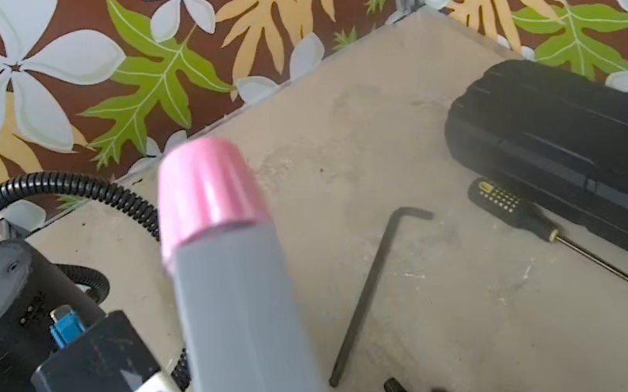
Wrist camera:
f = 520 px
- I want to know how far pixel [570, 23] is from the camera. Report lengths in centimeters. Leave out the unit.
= 65.0
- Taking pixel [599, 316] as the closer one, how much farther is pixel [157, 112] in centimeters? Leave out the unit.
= 27.5
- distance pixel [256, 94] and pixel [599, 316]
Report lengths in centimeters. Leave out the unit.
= 56.3
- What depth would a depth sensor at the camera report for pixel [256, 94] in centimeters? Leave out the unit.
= 84.8
